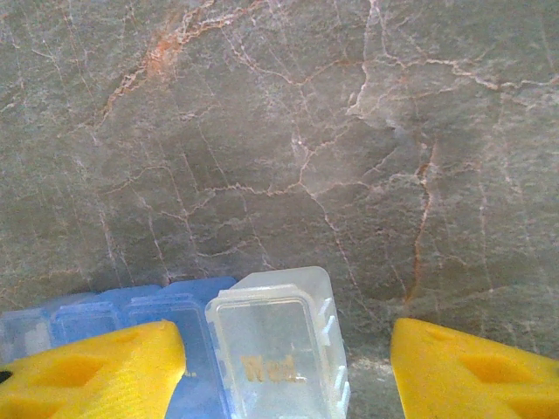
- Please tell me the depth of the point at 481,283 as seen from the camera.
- Roughly 8.5cm from the viewpoint.
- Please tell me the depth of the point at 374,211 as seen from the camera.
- Roughly 9.1cm from the viewpoint.
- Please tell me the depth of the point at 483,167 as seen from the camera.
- Roughly 8.1cm from the viewpoint.
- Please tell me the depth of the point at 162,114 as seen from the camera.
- Roughly 10.8cm from the viewpoint.
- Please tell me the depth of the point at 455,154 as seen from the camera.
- Roughly 8.2cm from the viewpoint.
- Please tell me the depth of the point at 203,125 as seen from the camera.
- Roughly 10.4cm from the viewpoint.
